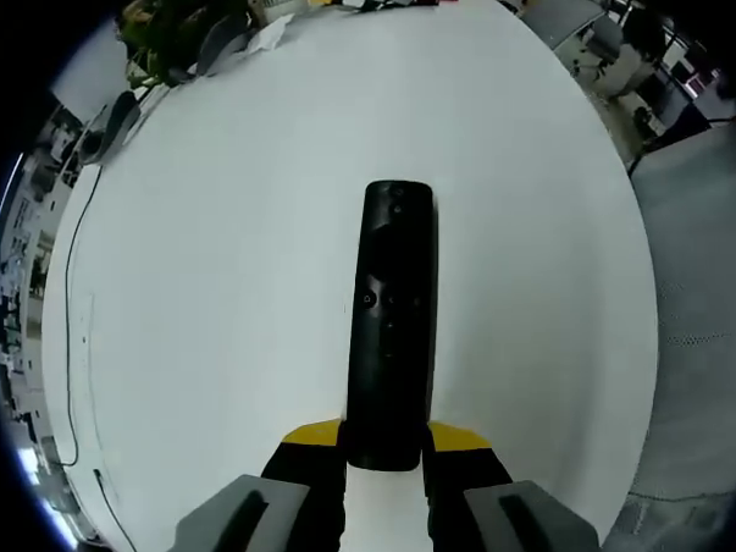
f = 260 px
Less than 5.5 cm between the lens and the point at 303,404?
Nope.

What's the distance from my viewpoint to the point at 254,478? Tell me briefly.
5.4 cm or so.

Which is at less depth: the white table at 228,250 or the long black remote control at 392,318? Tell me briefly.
The long black remote control is nearer.

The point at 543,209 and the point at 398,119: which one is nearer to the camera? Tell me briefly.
It looks like the point at 543,209 is nearer.

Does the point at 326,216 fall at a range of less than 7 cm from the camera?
Nope.

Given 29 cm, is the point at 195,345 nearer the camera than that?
Yep.

